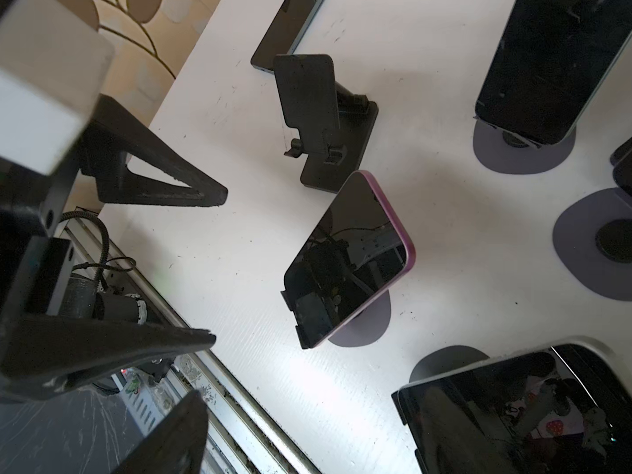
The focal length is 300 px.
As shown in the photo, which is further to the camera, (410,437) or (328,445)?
(328,445)

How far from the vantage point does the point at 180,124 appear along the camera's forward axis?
1.723 ft

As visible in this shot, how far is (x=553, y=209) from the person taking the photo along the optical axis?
26.5cm

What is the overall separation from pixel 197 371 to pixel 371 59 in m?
0.432

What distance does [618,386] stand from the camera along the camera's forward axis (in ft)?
0.366

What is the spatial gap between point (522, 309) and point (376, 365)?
135 mm

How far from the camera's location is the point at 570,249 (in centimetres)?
25.2

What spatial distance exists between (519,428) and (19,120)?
0.712ft

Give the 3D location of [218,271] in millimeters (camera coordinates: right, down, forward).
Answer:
(-133, 43, 405)

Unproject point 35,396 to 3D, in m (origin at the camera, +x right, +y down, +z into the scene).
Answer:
(-0.118, 0.063, 0.123)

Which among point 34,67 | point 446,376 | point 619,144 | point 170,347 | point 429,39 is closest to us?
point 34,67

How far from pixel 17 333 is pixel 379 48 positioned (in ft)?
1.409

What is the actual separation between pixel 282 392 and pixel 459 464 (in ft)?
0.908

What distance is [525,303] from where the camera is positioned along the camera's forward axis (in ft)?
0.842

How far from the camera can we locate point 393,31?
15.22 inches

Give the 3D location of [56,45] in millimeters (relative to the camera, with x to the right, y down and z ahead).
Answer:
(-75, -51, 84)

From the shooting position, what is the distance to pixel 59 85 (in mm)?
82

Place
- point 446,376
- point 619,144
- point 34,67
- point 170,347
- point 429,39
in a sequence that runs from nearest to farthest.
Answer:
point 34,67 → point 170,347 → point 446,376 → point 619,144 → point 429,39

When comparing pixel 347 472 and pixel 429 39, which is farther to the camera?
pixel 429 39

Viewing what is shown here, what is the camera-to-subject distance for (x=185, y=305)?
0.413 m

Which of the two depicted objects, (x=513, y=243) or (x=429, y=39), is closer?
(x=513, y=243)

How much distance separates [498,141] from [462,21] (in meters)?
0.155

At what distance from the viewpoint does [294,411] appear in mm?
313
